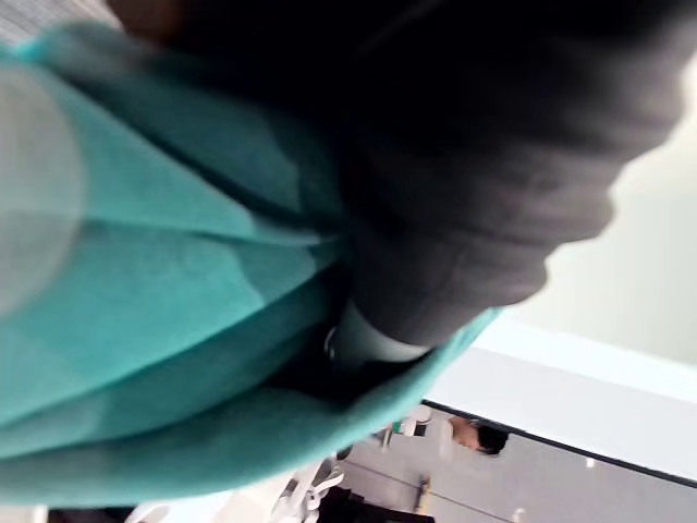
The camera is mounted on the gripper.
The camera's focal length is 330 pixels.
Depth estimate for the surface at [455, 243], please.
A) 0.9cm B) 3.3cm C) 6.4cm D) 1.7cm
C) 6.4cm
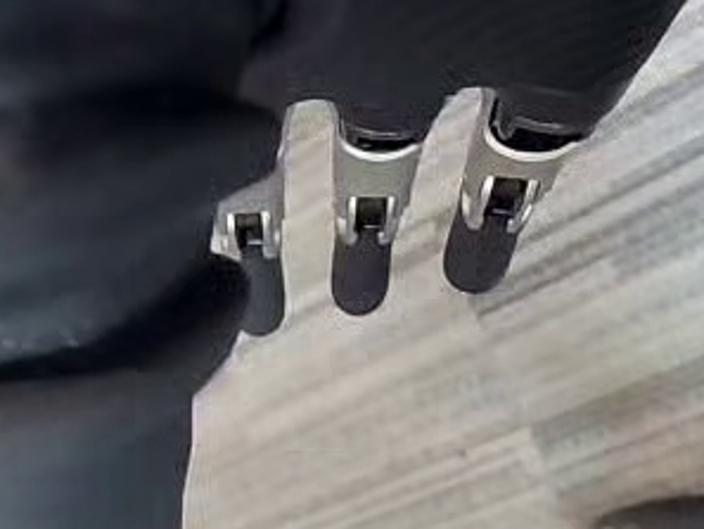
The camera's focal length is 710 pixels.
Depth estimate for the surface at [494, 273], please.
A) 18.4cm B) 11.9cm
A) 18.4cm
